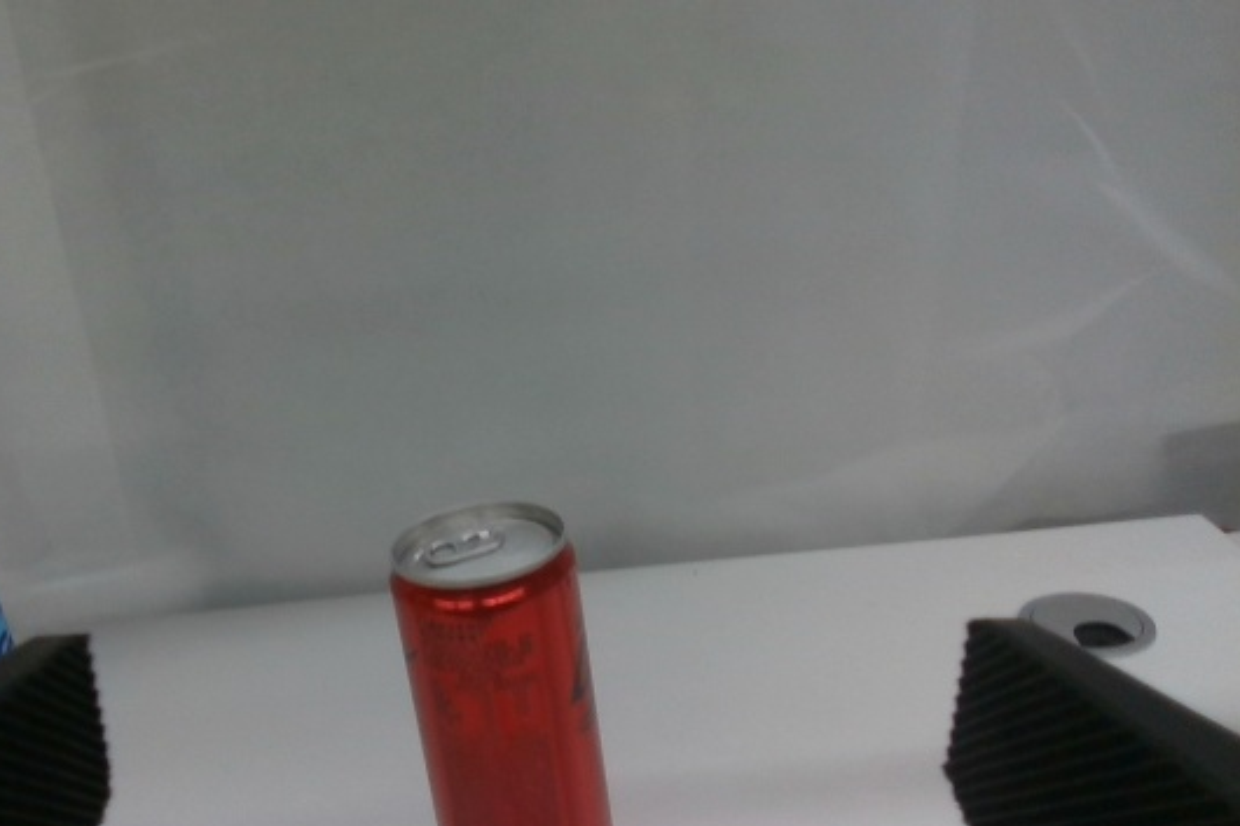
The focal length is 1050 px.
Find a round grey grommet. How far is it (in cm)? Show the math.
Position in the image: (1084, 618)
Opposite edges: (1047, 597), (1146, 645)
Apparent size = √((1146 - 1047)² + (645 - 597)²) = 110 px
Real size ≈ 4.7 cm
Distance from the camera = focal length × real size / apparent size = 1050 × 4.7 / 110 = 44.9 cm
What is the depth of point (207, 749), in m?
0.500
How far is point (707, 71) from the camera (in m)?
0.526
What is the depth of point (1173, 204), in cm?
55.1
